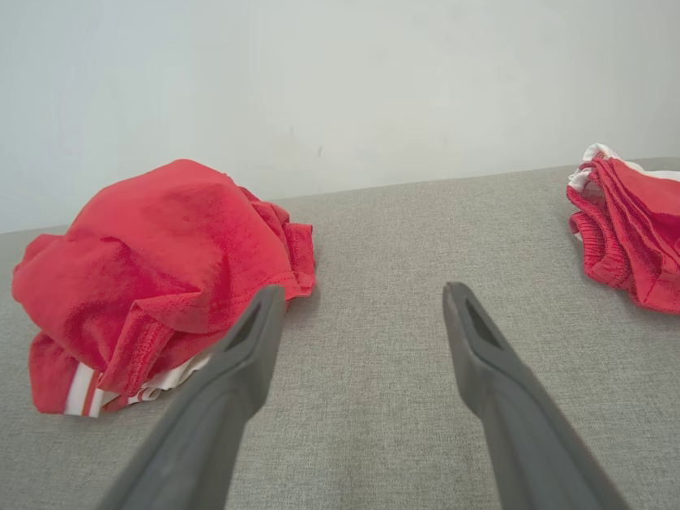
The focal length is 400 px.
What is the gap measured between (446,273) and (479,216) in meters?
0.090

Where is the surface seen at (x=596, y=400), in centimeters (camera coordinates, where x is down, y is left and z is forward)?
(7.2, -12.8, 18.1)

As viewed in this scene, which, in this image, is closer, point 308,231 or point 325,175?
point 308,231

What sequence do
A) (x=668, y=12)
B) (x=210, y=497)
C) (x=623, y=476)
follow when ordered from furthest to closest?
(x=668, y=12) → (x=623, y=476) → (x=210, y=497)

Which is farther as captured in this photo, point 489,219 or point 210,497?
point 489,219

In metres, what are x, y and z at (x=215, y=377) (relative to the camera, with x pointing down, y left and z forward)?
(0.025, 0.025, 0.081)

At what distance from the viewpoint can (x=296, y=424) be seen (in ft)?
0.674

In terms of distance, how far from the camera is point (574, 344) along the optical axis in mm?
210

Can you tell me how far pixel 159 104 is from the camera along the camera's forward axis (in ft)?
1.971

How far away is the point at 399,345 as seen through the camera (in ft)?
0.770

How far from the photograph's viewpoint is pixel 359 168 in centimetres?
60.5

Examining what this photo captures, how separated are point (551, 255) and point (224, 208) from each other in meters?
0.228

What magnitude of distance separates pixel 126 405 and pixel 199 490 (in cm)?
21.0

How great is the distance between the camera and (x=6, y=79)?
61.6 cm

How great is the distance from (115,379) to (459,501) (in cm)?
17.8

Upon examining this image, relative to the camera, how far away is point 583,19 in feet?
1.514

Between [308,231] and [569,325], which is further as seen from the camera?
[308,231]

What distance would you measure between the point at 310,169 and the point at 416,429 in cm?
48.7

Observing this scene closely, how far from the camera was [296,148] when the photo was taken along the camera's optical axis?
0.605 meters

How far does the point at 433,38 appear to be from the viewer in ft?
1.649

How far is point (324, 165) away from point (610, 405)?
1.659ft

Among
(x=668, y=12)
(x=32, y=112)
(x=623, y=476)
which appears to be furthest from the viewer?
(x=32, y=112)

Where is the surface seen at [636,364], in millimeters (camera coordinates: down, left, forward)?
(58, -158, 192)
